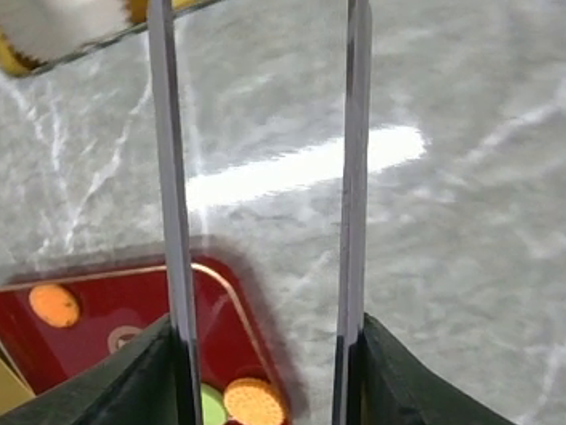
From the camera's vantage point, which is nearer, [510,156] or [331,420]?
[510,156]

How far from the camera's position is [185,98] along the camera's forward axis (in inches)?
14.54

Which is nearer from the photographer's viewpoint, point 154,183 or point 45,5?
point 45,5

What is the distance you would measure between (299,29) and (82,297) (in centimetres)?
27.2

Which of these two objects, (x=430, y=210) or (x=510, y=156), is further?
(x=430, y=210)

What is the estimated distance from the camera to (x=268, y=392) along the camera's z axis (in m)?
0.450

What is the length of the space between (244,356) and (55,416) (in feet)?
1.234

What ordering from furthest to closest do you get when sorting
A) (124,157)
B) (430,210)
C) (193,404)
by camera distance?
(124,157)
(430,210)
(193,404)

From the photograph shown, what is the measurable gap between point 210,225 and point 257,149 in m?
0.067

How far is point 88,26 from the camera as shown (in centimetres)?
33.9

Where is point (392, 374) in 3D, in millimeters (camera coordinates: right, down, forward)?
(18, 27, 102)

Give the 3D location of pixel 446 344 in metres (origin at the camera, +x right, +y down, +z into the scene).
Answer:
(0.104, 0.083, 0.394)

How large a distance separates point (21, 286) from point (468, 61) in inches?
14.02

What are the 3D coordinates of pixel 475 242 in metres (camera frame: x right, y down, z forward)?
(0.108, 0.017, 0.354)

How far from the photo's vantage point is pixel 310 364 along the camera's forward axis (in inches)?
17.39

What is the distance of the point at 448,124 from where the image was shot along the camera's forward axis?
1.069 feet

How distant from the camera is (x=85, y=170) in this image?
1.383 feet

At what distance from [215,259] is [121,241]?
0.072m

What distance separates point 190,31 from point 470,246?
0.642ft

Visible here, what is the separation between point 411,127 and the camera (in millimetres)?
333

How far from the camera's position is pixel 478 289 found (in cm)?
36.7

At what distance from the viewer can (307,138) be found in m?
0.356

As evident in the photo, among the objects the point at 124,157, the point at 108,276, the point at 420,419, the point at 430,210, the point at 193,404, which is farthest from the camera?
the point at 108,276
